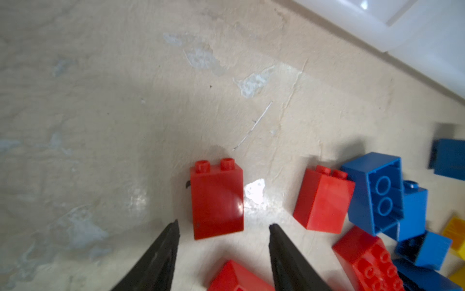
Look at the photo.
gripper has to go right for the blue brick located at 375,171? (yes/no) yes
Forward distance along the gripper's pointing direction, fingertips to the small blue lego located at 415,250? 3.0 cm
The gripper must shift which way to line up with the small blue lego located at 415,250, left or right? right
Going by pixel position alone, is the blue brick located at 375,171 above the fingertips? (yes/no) yes
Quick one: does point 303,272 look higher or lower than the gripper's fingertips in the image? lower
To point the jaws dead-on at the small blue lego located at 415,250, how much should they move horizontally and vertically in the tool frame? right: 18.1 cm, then down: 6.6 cm
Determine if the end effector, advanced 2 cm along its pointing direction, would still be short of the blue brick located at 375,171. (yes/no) yes
